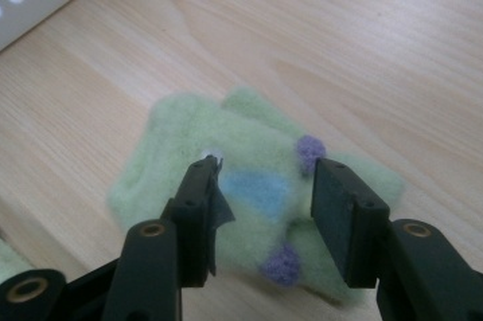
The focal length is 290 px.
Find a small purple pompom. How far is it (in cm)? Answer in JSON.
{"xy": [311, 151], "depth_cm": 12.1}
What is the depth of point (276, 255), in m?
0.107
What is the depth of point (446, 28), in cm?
16.5
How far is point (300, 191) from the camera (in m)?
0.117
